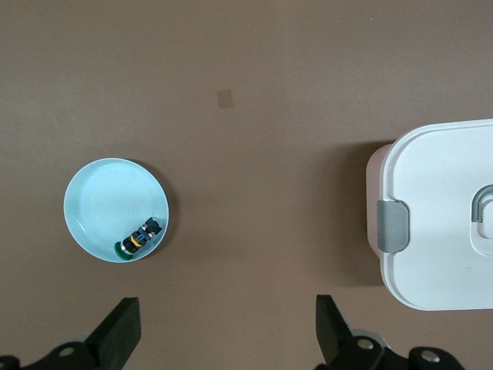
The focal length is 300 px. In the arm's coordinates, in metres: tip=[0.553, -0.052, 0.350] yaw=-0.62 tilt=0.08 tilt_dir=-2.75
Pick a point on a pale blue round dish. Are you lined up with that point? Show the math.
Pale blue round dish: pixel (113, 194)
Where the gripper would land: (251, 191)
Error right in the image ≈ -0.246 m
Error up in the image ≈ -0.001 m
Image right, in the arm's axes = (cos(yaw), sin(yaw)) = (cos(-0.62), sin(-0.62)) = (0.814, -0.581)
Image up, in the arm's axes = (-sin(yaw), cos(yaw)) = (0.581, 0.814)
Move = error right · image right + error up · image up = -0.246 · (0.814, -0.581) + (-0.001) · (0.581, 0.814) = (-0.201, 0.142) m
New position = tip + move = (0.553, -0.052) + (-0.201, 0.142) = (0.352, 0.090) m
Distance to move = √((-0.201)² + 0.142²) = 0.246 m
Lined up (within 0.02 m)? 0.246 ≥ 0.02, so no
